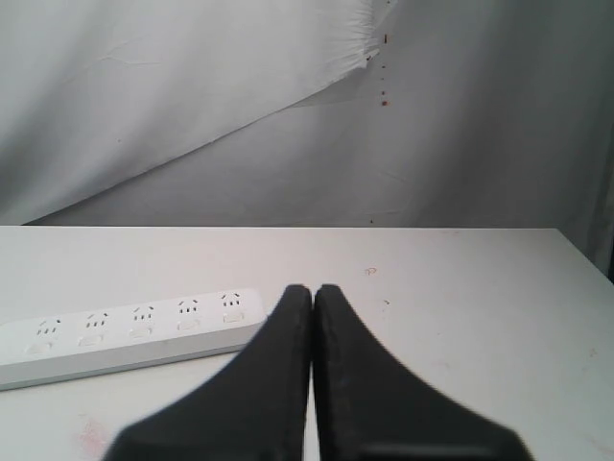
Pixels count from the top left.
Taken left-right from the claw, the white power strip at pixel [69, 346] is located 20 cm to the left.
